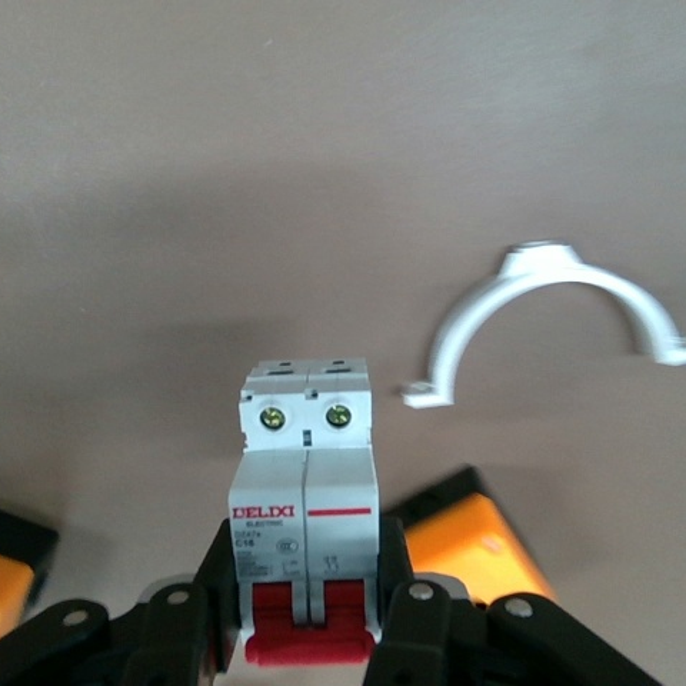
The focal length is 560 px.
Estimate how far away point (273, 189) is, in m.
0.272
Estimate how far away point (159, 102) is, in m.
0.259
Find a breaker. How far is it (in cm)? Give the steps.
Pixel: (305, 492)
Edges: (231, 514), (378, 509)
Apparent span = sqrt((378 - 231)^2 + (514 - 509)^2) = 147 px
True span: about 3.6 cm
Distance from the camera = focal length * true span / apparent span = 560 * 3.6 / 147 = 13.7 cm
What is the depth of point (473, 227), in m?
0.275
